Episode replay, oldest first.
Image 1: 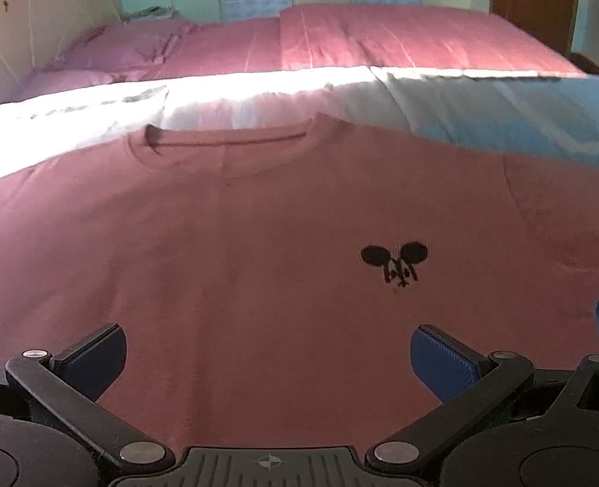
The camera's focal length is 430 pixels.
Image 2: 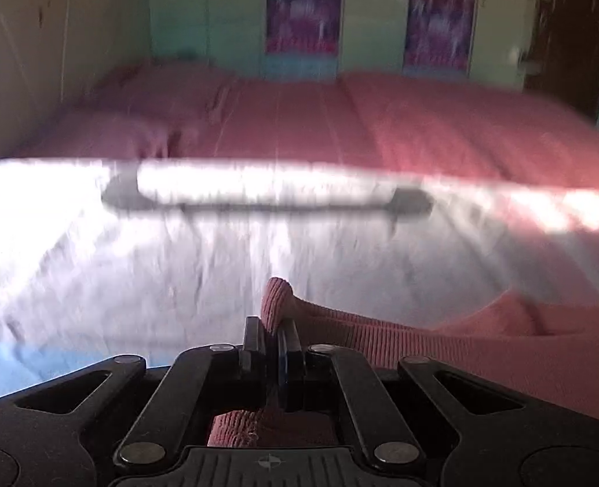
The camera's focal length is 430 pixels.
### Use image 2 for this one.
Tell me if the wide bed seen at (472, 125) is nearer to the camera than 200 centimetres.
yes

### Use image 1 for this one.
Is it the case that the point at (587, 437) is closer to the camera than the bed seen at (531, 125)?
yes

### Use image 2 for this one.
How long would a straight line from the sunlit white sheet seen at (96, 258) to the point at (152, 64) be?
175.1 centimetres

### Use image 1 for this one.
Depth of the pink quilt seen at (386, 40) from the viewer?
128.4 centimetres

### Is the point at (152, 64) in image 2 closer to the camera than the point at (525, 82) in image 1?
no

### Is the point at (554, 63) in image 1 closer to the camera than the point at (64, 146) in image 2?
no

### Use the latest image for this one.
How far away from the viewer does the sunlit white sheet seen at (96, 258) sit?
24.0 centimetres

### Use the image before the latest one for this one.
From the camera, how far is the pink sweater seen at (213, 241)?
30.6 centimetres

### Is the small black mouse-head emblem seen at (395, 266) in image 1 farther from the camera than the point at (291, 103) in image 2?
no

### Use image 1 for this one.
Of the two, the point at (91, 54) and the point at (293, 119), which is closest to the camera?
the point at (293, 119)

